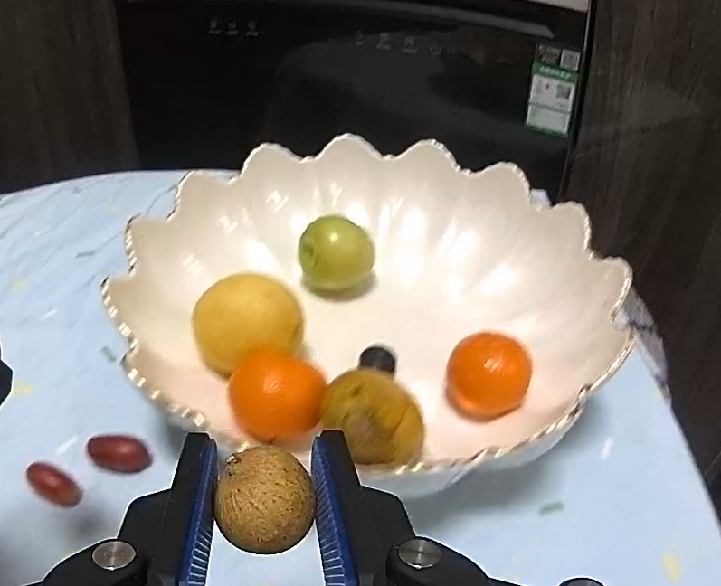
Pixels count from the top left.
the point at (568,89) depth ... 47.3cm.
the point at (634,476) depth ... 25.8cm.
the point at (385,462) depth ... 20.3cm.
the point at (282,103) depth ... 62.1cm.
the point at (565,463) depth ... 26.6cm.
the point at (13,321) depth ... 32.4cm.
